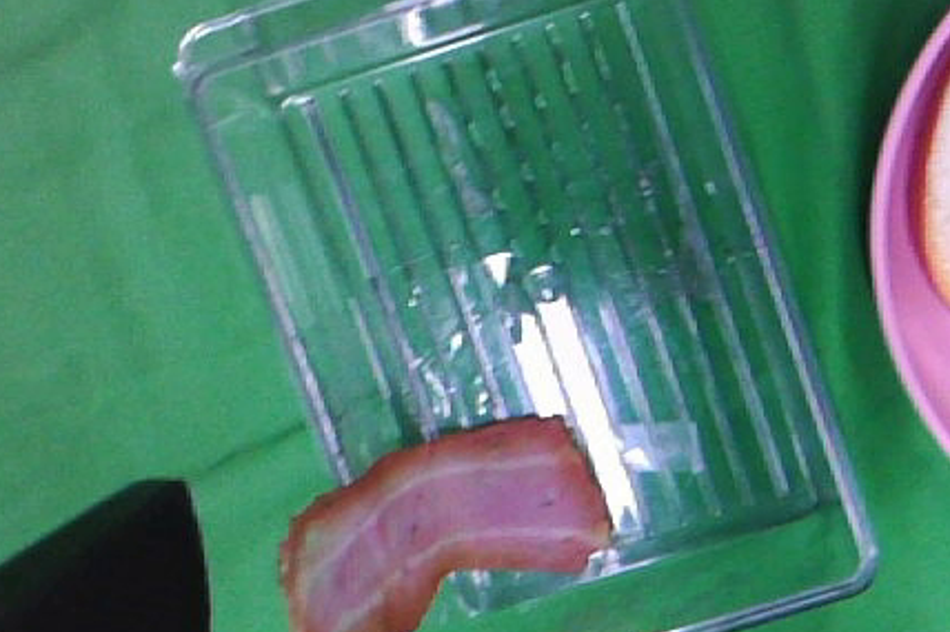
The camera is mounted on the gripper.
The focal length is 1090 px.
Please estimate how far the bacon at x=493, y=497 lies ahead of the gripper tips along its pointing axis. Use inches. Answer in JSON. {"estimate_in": 7.5}
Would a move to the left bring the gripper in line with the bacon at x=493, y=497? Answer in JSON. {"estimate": true}
